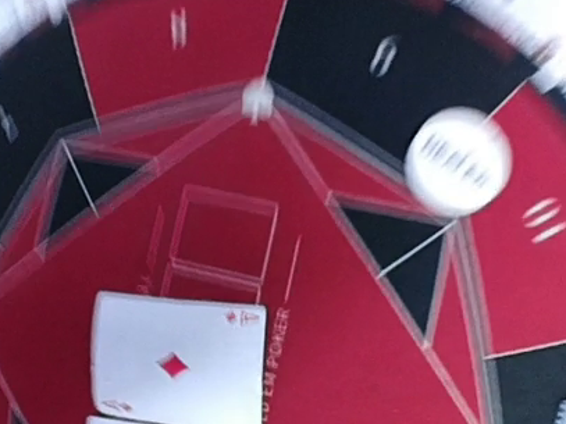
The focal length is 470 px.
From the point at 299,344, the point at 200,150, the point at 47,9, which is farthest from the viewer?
the point at 47,9

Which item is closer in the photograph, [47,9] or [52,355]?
[52,355]

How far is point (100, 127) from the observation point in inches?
9.52

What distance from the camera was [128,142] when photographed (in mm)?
238

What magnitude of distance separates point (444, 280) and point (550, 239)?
0.059 m

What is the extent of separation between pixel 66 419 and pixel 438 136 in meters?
0.240

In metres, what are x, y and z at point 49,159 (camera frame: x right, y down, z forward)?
(-0.131, -0.030, 0.243)

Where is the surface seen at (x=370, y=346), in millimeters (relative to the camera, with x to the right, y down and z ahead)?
(40, 61, 207)

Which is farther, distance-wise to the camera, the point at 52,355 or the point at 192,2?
the point at 192,2

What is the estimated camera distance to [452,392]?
199 millimetres

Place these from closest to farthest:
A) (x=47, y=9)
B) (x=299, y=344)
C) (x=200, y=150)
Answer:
(x=299, y=344) < (x=200, y=150) < (x=47, y=9)

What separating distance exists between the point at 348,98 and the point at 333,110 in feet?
0.033

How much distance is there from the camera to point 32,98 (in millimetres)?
252

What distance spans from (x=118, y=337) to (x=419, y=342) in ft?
0.471

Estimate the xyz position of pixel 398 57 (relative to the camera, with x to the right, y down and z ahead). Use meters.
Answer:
(0.058, -0.079, 0.230)

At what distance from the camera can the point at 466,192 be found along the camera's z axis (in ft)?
0.700

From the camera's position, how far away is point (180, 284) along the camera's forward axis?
0.222 metres

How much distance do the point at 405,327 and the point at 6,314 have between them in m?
0.212

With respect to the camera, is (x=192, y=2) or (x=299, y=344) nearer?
(x=299, y=344)

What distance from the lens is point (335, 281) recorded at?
21.4cm

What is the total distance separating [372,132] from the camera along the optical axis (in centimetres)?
22.4

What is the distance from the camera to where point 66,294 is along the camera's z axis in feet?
0.749
